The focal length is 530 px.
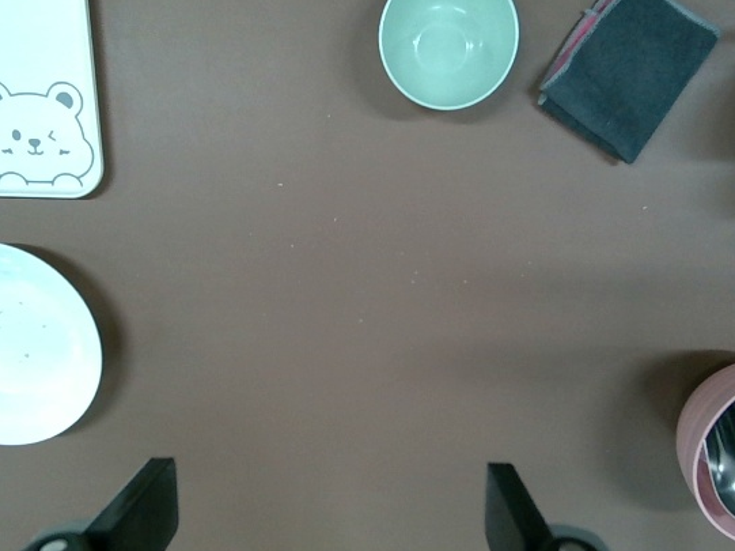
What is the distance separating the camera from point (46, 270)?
1.749ft

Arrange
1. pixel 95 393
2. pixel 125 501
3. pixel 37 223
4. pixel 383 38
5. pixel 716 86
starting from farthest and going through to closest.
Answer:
pixel 95 393
pixel 37 223
pixel 716 86
pixel 383 38
pixel 125 501

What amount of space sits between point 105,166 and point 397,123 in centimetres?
29.8

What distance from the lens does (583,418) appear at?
586 mm

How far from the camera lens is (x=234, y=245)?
54.8cm

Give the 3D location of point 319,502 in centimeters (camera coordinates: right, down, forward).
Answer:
(-5.6, 26.8, 61.5)

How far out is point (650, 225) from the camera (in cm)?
53.6

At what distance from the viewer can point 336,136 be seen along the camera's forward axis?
52.2cm

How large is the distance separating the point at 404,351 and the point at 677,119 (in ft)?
1.180

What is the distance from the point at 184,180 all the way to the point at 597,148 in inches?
16.36

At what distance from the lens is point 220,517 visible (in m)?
0.622

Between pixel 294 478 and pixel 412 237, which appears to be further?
pixel 294 478

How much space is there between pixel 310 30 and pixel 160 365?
15.09 inches

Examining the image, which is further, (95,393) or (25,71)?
(95,393)

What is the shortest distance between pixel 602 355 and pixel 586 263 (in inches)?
4.19

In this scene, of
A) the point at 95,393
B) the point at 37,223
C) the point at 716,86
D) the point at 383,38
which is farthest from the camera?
the point at 95,393

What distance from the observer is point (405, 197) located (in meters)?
0.534

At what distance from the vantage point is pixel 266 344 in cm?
57.3

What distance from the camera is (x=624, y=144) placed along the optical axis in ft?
1.662

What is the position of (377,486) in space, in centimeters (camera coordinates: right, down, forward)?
(1.1, 24.6, 60.9)

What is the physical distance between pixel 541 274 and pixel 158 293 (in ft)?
1.334

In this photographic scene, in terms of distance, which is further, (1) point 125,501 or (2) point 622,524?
(2) point 622,524

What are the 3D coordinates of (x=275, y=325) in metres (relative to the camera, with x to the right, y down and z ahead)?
(-0.099, 0.054, 0.567)
